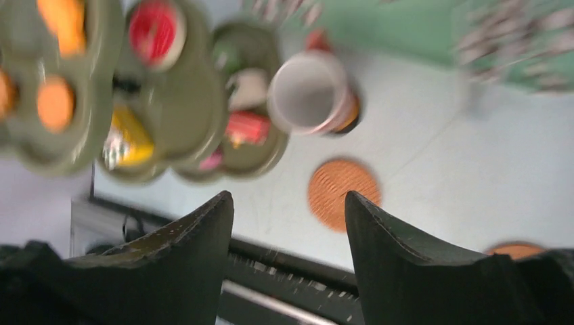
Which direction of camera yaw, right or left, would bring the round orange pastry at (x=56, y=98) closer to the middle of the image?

left

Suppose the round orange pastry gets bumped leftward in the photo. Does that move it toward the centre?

no

